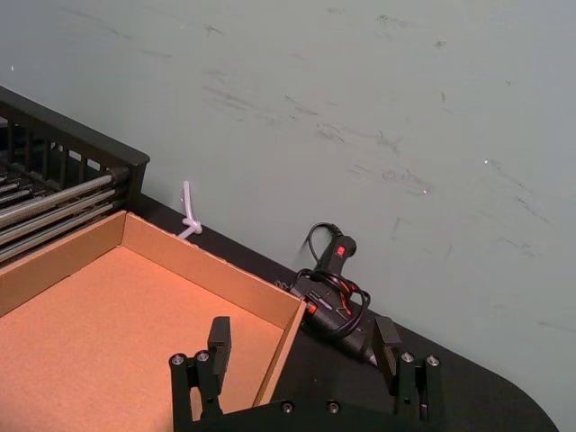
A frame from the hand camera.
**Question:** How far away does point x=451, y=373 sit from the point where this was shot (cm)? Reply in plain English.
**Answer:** Estimated at 36.9 cm.

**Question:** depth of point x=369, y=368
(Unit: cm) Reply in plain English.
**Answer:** 33.5 cm, roughly.

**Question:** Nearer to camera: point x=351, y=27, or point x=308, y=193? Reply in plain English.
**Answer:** point x=351, y=27

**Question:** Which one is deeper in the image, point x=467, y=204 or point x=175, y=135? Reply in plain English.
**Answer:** Point x=175, y=135 is the farther one.

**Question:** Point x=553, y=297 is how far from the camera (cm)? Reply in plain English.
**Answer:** Somewhere near 35.8 cm.

